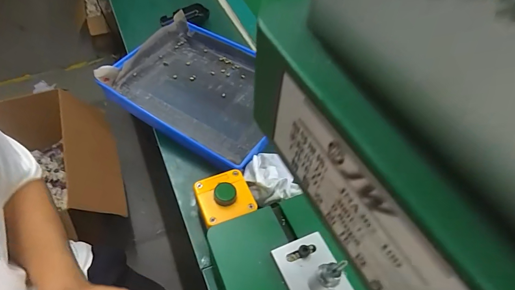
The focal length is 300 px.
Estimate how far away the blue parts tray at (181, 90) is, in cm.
55.3
